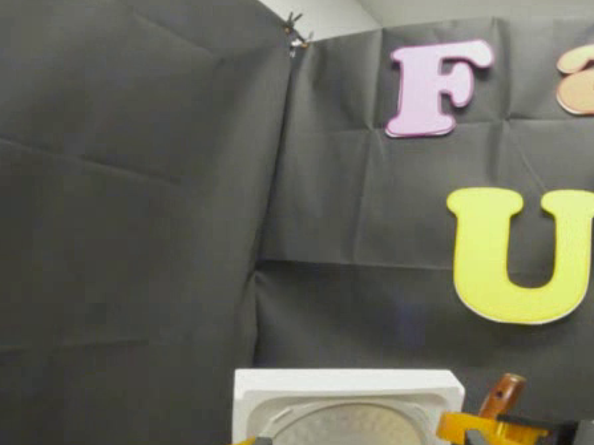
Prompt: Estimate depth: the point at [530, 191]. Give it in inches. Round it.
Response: Approximately 34in

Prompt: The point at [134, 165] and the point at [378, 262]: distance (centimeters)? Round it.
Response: Approximately 61cm

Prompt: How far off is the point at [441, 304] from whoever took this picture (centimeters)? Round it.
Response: Approximately 88cm

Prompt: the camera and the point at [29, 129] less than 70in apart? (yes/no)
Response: Yes

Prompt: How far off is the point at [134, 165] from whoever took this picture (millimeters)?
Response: Approximately 885mm

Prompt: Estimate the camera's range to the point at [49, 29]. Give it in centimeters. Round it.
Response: Approximately 70cm

